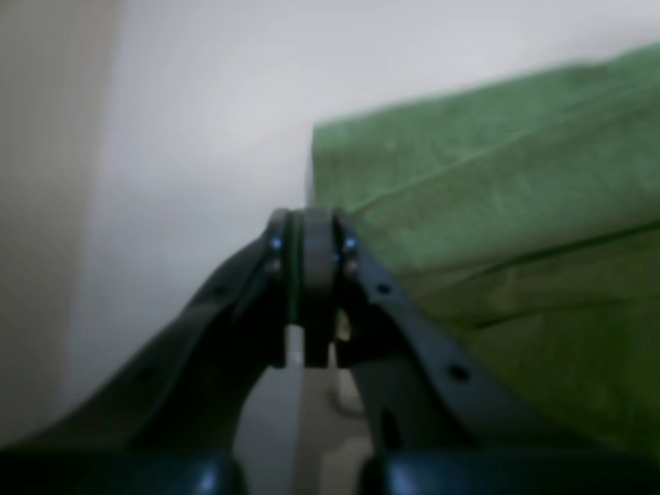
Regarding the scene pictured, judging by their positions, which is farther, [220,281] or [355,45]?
[355,45]

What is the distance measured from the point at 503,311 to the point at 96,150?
0.814ft

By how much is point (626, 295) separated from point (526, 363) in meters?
0.05

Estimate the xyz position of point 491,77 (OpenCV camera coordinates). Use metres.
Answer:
(0.075, -0.079, 0.179)

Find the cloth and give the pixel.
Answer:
[547, 171]

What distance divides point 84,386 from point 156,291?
9.2 centimetres

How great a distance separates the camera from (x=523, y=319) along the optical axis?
16.7 cm

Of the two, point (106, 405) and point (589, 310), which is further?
point (589, 310)

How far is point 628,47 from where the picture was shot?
167 mm

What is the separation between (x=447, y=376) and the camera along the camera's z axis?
63 mm

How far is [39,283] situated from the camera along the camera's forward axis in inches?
9.65

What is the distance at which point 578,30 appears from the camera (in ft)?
0.57

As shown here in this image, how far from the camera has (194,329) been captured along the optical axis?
0.227 ft

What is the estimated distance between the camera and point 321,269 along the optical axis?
0.10 meters

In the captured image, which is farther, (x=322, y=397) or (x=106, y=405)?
(x=322, y=397)

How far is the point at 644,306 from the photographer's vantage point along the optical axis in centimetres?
16.2

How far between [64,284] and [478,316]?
255mm

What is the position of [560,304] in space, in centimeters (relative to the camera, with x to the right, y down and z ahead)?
(9.8, 2.4, 16.5)
